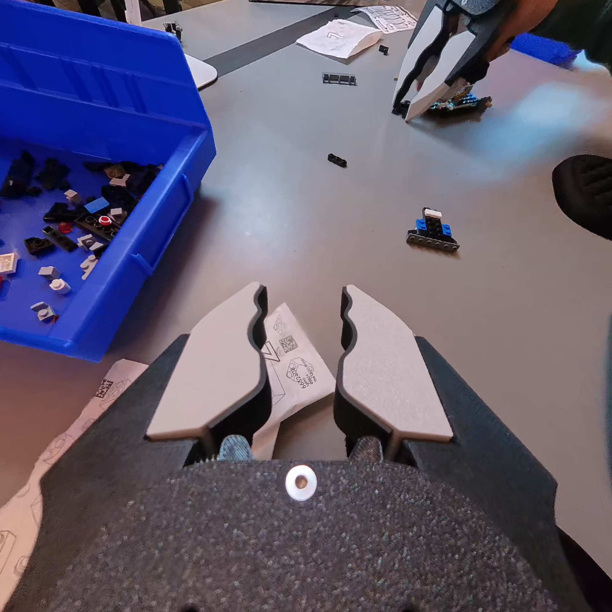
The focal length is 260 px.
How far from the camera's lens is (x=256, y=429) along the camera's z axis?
0.244 feet

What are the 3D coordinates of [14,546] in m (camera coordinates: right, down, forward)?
(-0.145, 0.120, 0.128)

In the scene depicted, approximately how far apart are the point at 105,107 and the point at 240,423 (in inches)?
11.32

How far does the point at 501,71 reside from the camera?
0.449m

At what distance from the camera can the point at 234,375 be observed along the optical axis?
0.075 meters

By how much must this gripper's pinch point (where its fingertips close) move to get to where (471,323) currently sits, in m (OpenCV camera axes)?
(0.139, 0.024, 0.071)

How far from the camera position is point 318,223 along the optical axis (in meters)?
0.248

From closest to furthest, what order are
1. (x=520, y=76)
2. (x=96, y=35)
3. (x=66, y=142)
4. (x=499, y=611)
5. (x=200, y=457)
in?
(x=499, y=611) → (x=200, y=457) → (x=96, y=35) → (x=66, y=142) → (x=520, y=76)

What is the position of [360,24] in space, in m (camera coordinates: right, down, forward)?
(0.102, -0.531, 0.484)

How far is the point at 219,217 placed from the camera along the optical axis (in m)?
0.239

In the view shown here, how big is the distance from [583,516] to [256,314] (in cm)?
23.6

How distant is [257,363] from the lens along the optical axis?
0.080 m

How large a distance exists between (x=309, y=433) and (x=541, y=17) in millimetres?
472

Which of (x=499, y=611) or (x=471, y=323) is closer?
(x=499, y=611)

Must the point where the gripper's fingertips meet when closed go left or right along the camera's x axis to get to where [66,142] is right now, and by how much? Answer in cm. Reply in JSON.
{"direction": "left", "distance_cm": 22.9}

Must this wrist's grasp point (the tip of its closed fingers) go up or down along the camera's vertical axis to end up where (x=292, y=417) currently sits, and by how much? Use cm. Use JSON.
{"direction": "down", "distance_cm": 8.2}

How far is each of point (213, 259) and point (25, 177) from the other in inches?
7.32

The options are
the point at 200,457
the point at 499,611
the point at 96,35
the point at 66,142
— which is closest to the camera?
the point at 499,611

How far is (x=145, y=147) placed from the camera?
23.7cm

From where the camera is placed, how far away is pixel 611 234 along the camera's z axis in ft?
0.897

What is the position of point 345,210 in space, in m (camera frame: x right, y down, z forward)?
(0.039, -0.097, 0.259)

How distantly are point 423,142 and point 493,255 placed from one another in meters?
0.182

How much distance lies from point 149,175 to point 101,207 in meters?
0.055

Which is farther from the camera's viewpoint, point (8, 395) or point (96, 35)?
point (96, 35)

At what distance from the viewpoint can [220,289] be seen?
0.206m

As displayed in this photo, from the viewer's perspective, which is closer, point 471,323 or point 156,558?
point 156,558

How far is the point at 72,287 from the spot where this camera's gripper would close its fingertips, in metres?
0.180
